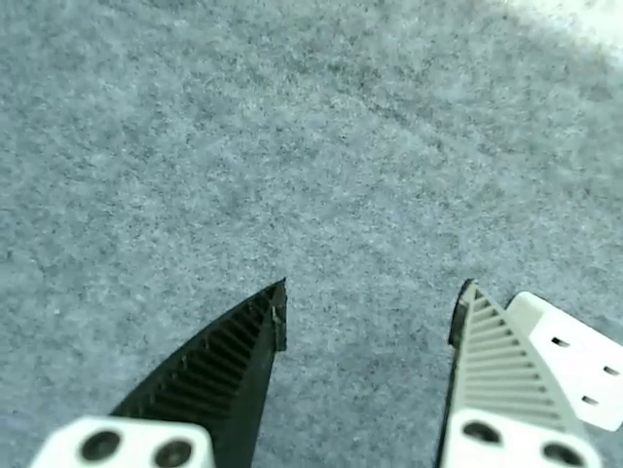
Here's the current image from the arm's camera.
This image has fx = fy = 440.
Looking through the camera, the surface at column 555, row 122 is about 13.8 cm away.
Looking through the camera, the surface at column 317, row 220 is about 14.4 cm away.
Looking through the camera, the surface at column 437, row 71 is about 13.5 cm away.
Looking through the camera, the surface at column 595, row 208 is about 14.3 cm away.
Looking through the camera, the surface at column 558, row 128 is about 13.8 cm away.
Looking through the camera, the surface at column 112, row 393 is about 15.4 cm away.
